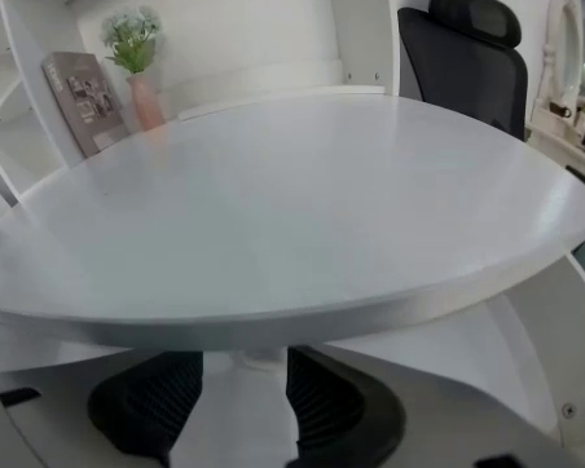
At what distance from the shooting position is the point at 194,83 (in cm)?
41.4

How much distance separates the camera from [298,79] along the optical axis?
0.463 metres

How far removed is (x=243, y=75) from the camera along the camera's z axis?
1.417 feet

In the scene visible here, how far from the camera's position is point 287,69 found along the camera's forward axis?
17.42 inches

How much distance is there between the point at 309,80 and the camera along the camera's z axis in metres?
0.469

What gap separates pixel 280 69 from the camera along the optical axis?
17.28 inches

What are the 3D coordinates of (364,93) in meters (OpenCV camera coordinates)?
(0.150, -0.271, 0.343)

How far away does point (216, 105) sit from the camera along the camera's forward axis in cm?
32.2

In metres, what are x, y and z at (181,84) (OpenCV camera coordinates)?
(-0.275, -0.416, 0.406)

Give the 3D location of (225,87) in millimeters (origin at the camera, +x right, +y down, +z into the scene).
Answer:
(-158, -398, 439)

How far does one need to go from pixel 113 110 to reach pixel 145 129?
7.61 inches

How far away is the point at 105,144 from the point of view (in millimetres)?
330

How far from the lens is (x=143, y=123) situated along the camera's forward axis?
0.333 meters
